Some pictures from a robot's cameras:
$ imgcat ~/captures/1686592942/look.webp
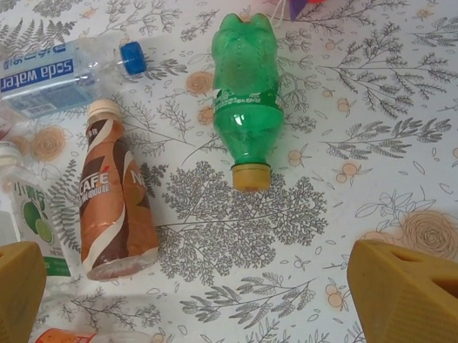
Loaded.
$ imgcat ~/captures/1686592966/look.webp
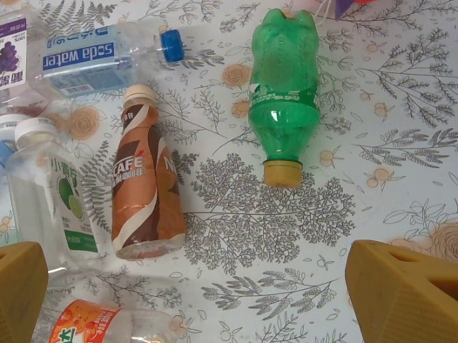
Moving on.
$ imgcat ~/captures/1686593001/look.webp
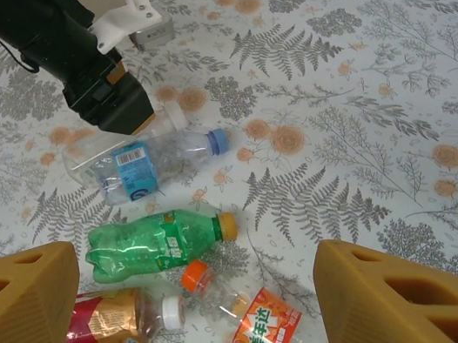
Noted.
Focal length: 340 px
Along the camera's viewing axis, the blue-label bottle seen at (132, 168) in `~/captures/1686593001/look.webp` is 0.382 m out.
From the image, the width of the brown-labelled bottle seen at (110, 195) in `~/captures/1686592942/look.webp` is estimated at 0.054 m.
